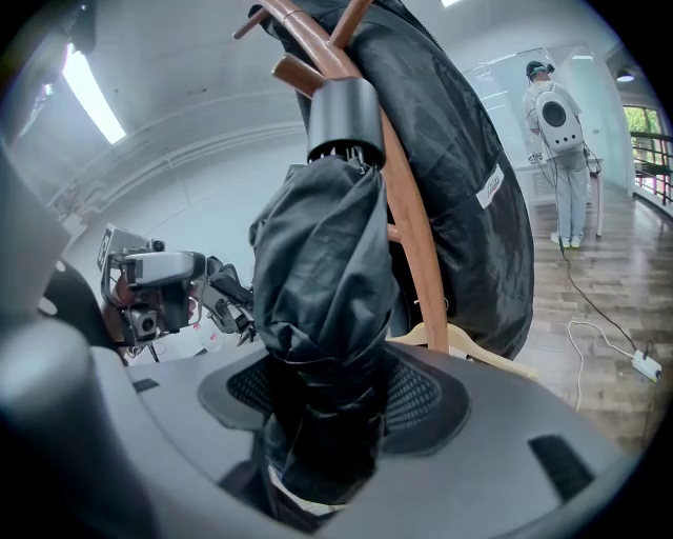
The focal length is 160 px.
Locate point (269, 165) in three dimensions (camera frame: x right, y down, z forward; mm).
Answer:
(-1272, -1902, 2581)

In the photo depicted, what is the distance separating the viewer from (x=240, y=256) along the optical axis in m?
2.458

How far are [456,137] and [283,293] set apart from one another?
175 millimetres

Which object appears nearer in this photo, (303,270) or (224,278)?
(303,270)

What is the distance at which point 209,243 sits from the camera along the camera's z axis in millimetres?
2168

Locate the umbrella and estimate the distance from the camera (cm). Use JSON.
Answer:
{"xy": [322, 262], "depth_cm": 6.7}

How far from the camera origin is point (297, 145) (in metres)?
2.797

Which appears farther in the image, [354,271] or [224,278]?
[224,278]

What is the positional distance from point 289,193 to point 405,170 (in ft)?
0.368

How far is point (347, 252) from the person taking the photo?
6.8 centimetres

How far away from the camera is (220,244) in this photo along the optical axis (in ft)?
7.435

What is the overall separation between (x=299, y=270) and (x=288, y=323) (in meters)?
0.025

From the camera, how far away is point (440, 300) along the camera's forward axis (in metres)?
0.169

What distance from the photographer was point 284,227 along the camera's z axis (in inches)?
2.62

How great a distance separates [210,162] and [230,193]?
68.7 centimetres

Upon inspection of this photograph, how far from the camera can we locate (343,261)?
0.221ft

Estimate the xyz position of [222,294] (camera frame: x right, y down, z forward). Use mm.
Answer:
(-1048, 254, 1259)

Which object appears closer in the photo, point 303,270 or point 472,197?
point 303,270
